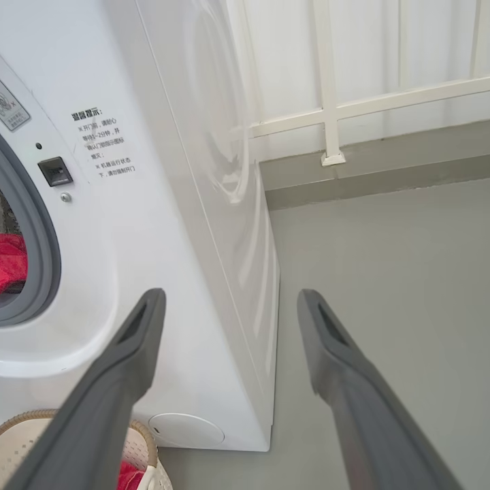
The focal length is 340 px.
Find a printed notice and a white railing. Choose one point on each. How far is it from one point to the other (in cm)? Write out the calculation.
Printed notice: pixel (110, 164), depth ≈ 23.7 cm
White railing: pixel (482, 82), depth ≈ 95.0 cm
Gap in the image plane ≈ 95.7 cm
Depth gap = 95.0 − 23.7 = 71.3 cm
Total distance = √(gap in the image plane² + depth gap²) = √(95.7² + 71.3²) = 119.3 cm
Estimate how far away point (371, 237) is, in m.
0.872
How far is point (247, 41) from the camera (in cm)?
99.1
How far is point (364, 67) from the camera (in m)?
1.002
